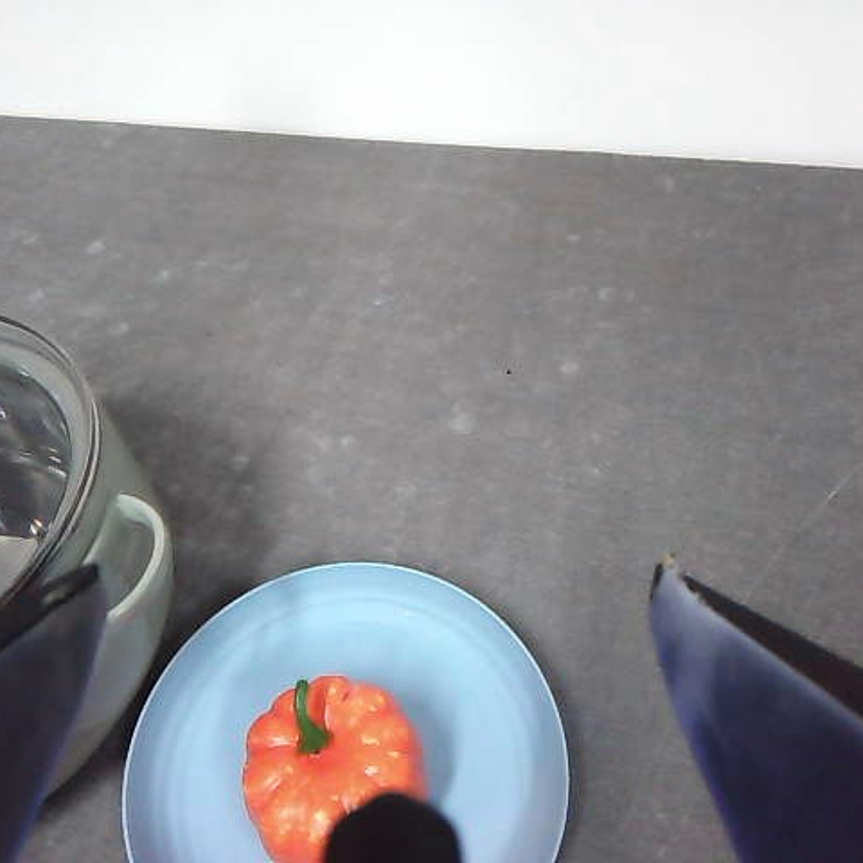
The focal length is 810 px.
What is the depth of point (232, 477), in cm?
51.3
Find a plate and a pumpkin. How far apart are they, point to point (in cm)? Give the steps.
Plate: pixel (491, 703), depth ≈ 39.9 cm
Pumpkin: pixel (331, 765), depth ≈ 33.4 cm
Offset across the image ≈ 7.5 cm
Depth offset = 39.9 - 33.4 = 6.5 cm
Straight-line distance = sqrt(offset across the image^2 + depth offset^2) = sqrt(7.5^2 + 6.5^2) = 9.9 cm
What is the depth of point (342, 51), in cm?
73.0
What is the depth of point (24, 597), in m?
0.111
